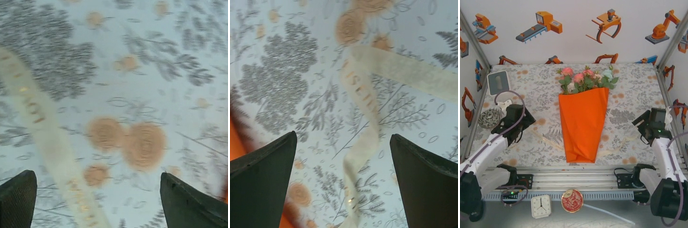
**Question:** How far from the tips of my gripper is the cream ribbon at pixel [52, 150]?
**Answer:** 3.1 inches.

